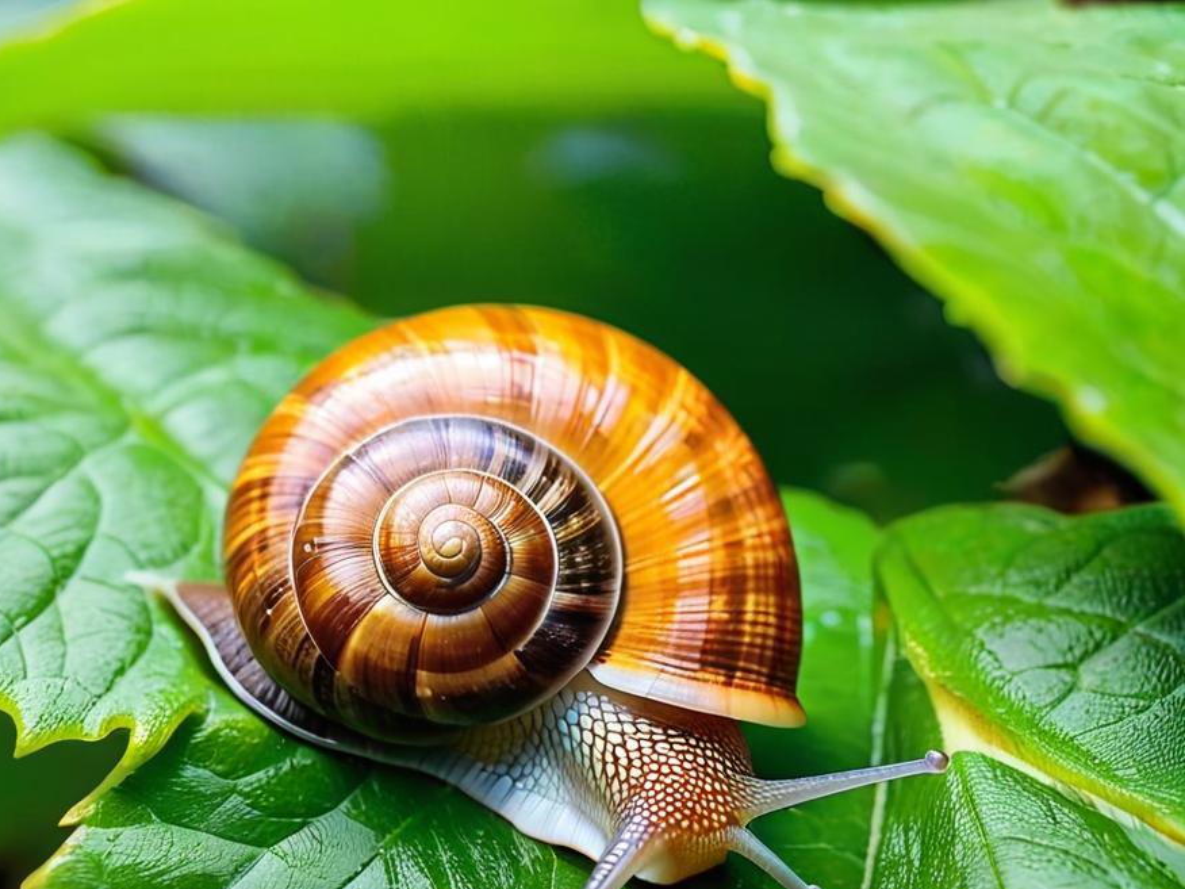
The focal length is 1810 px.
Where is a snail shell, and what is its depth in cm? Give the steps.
Pixel: (526, 590)
Edge pixels: (271, 418), (847, 789)
Size in the image = sqrt((847 - 271)^2 + (789 - 418)^2) = 685 px
True size ≈ 4.0 cm
Depth = focal length * true size / size in the image = 1810 * 4.0 / 685 = 10.6 cm
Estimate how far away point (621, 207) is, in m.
0.16
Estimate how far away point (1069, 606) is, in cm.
10.4
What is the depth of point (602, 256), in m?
0.16
